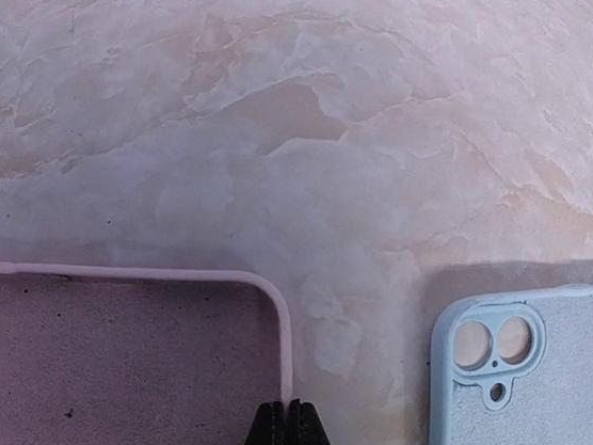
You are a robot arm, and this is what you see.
Q1. What's the distance from my viewpoint to the pink case at [98, 369]? Answer in cm. A rough figure will do. Format: JSON
A1. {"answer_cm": 9}

Q2. What distance is point [395, 98] from the camera at? Answer in cm. A rough figure will do. Format: JSON
A2. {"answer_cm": 14}

Q3. Between point [469, 252] and the pink case at [98, 369], what's the distance? Answer in cm. A rough figure will do. Format: JSON
A3. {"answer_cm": 12}

Q4. In the actual world, point [567, 291] is how far from point [480, 286]? Answer in cm. A rough figure will do. Format: JSON
A4. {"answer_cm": 4}

Q5. Quick one: depth of point [469, 252]? Answer in cm. A rough figure will do. Format: JSON
A5. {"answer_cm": 12}

